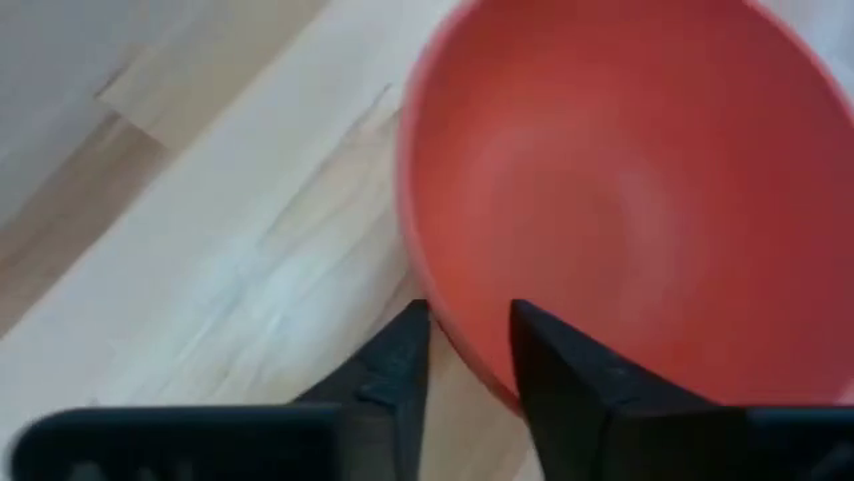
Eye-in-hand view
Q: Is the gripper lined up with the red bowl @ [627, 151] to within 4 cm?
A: no
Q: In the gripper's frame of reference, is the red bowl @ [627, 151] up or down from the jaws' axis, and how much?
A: 3.1 cm up
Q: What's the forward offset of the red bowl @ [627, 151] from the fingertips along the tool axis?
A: around 8.6 cm
